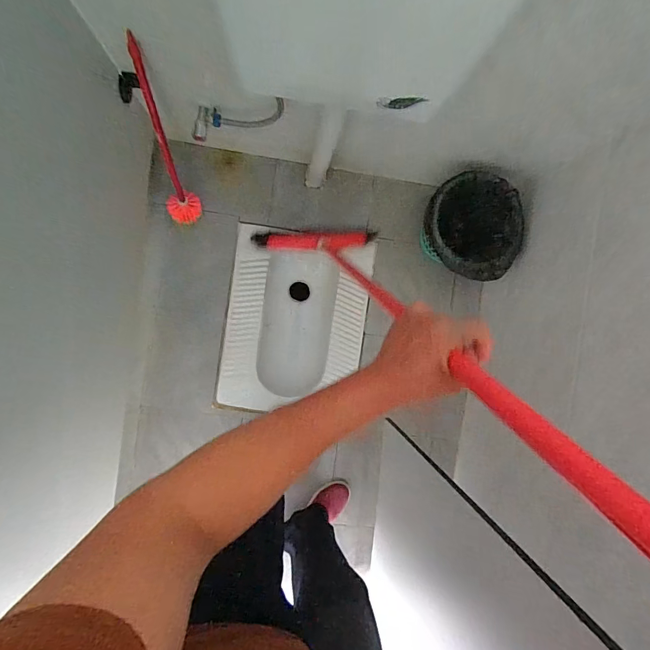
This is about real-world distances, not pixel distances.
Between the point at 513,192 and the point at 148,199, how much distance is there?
1000 mm

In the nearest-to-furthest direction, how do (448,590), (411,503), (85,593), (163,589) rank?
(85,593), (163,589), (448,590), (411,503)

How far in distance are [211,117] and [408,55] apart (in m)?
0.530

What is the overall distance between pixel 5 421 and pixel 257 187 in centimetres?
86.5

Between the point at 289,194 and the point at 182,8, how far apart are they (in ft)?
1.619

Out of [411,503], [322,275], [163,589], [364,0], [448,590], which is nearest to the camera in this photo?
[163,589]

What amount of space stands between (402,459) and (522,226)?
2.502ft

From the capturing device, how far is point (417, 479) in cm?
116.6

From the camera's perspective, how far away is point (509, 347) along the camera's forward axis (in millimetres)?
1088

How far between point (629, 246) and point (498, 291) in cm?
42.0

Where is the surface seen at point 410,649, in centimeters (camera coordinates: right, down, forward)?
(22.9, 87.0, 104.6)

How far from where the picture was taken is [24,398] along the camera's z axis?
0.850 m

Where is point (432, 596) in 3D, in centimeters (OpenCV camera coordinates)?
(29.3, 73.7, 105.9)

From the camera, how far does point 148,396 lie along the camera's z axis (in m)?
1.213

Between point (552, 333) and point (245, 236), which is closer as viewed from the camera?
point (552, 333)

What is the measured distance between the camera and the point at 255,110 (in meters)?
1.032

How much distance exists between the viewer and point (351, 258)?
4.159 feet

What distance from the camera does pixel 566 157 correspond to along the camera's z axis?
0.904 m

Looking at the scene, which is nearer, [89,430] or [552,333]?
[552,333]

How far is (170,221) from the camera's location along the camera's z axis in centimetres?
115.0

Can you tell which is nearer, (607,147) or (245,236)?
(607,147)

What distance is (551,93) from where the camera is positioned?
0.875m

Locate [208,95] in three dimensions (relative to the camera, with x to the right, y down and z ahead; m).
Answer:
(-0.289, -0.568, 0.966)
